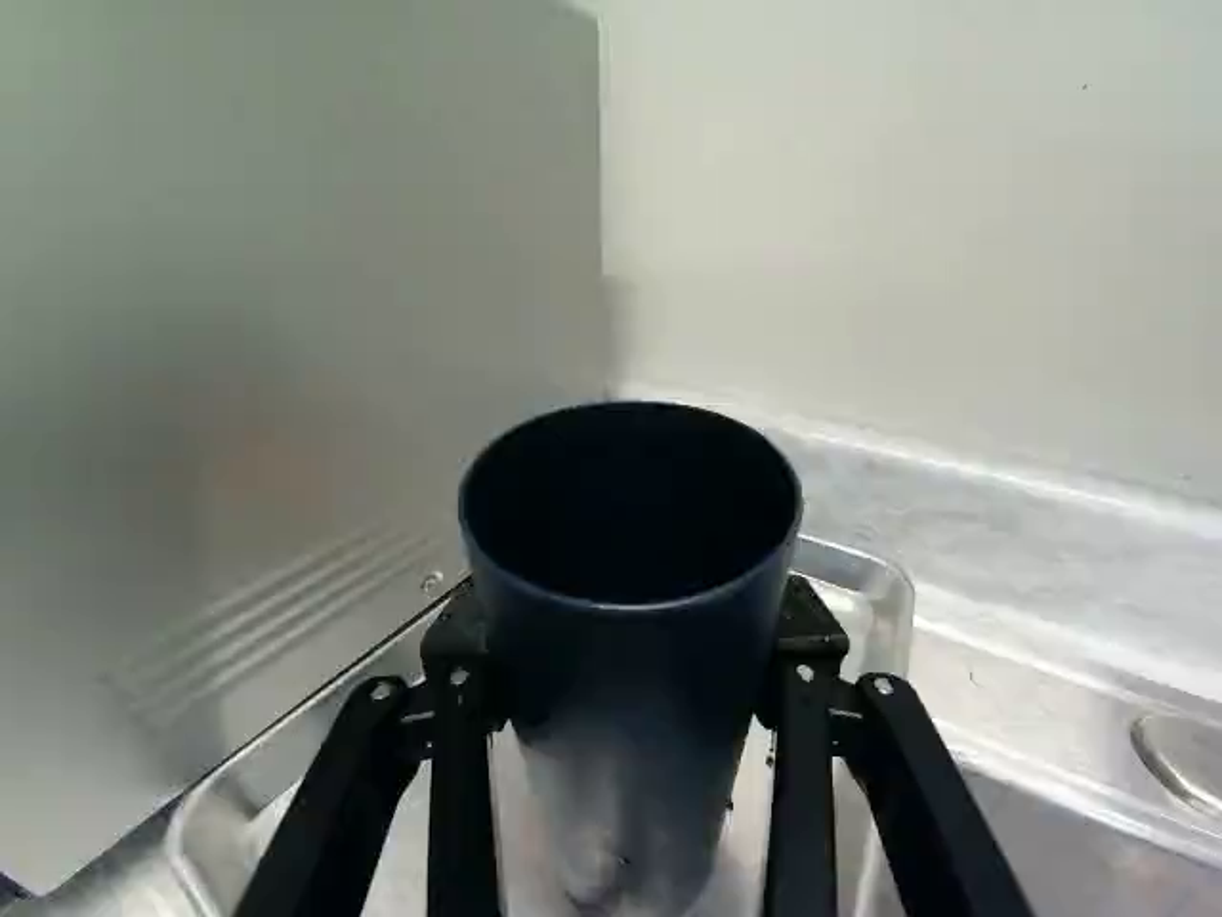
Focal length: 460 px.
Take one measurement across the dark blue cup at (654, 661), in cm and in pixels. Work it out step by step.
True size ≈ 6.4 cm
Opposite edges: (493, 626), (760, 685)
Apparent size = √((760 − 493)² + (685 − 626)²) = 273 px
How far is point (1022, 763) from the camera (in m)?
0.216
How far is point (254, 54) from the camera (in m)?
0.133
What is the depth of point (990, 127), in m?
0.233
